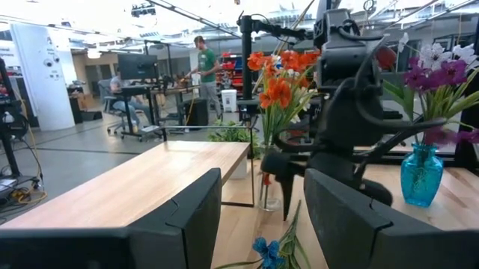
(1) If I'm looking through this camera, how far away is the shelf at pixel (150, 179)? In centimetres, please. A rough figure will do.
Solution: Close to 34 centimetres.
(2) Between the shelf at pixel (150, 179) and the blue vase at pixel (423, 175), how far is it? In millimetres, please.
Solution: 518 millimetres or so.
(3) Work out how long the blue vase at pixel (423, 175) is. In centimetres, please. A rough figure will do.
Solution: 13 centimetres, roughly.
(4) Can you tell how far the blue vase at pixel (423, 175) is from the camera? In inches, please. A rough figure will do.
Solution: Approximately 19 inches.
